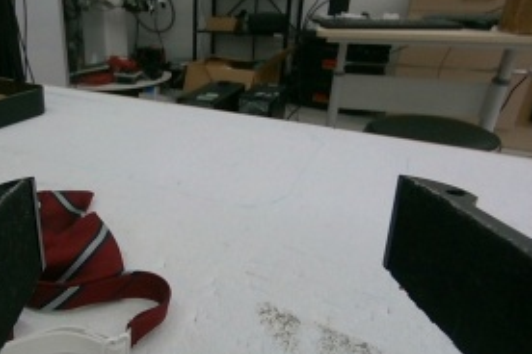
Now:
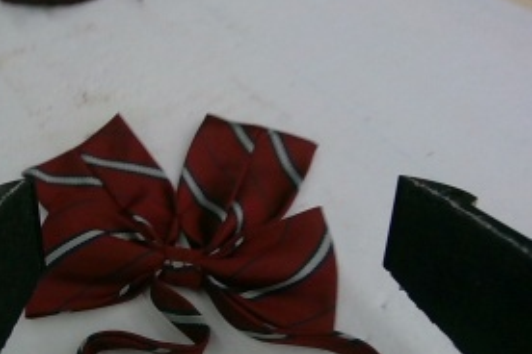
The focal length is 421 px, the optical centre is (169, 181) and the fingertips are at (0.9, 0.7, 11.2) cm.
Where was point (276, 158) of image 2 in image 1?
[61, 205]
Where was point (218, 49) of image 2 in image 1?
[7, 165]
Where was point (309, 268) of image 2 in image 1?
[92, 247]
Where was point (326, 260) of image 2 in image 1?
[106, 240]
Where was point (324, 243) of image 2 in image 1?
[102, 231]
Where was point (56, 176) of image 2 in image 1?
out of view
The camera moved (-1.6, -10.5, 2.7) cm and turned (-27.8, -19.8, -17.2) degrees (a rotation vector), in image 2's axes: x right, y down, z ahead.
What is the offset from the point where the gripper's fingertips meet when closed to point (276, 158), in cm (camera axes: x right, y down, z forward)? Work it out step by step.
In image 1: (61, 205)
Lens distortion: small
Corrected for the turn = (61, 205) rotated by (27.8, 19.8, 17.2) degrees = (237, -22)
Shift in y = -22 − 158 = -180 px
Pixels from centre = -22 − 181 = -203 px
Depth = (focal length × move down − pixels from centre × move ahead) ÷ shift = (421 × (-10.5) − (-203) × 2.7) ÷ (-180) = (-4420.5 − (-548.1)) ÷ (-180) = -3872.4 ÷ (-180) = 21.5 cm
Right of the camera = (x − centre x) × depth ÷ focal length = (276 − 169) × 21.5 ÷ 421 = 5.5 cm
Down from the camera = (y − centre y) × depth ÷ focal length = (158 − 181) × 21.5 ÷ 421 = -1.2 cm
Offset = (right, down, depth) − fingertips = (5.5, -1.2, 21.5) − (0.9, 0.7, 11.2) = (4.6, -1.9, 10.3) cm
Between the fingers? no
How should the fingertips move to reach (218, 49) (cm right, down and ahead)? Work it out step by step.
In image 1: (7, 165)
Lens distortion: small
Corrected for the turn = (7, 165) rotated by (27.8, 19.8, 17.2) degrees = (193, -84)
Shift in y = -84 − 49 = -133 px
Pixels from centre = -84 − 181 = -265 px
Depth = (focal length × move down − pixels from centre × move ahead) ÷ shift = (421 × (-10.5) − (-265) × 2.7) ÷ (-133) = (-4420.5 − (-715.5)) ÷ (-133) = -3705 ÷ (-133) = 27.9 cm
Right of the camera = (x − centre x) × depth ÷ focal length = (218 − 169) × 27.9 ÷ 421 = 3.2 cm
Down from the camera = (y − centre y) × depth ÷ focal length = (49 − 181) × 27.9 ÷ 421 = -8.7 cm
Offset = (right, down, depth) − fingertips = (3.2, -8.7, 27.9) − (0.9, 0.7, 11.2) = (2.3, -9.4, 16.7) cm
Between the fingers? no
